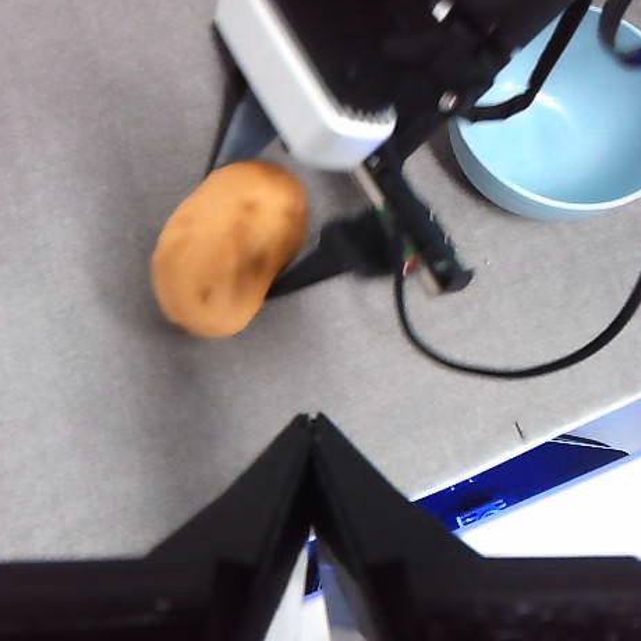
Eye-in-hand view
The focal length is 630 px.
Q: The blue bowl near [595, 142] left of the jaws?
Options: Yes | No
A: No
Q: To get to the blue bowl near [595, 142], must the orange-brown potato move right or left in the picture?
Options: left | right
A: right
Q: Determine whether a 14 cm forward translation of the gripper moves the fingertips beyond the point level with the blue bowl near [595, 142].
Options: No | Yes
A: No
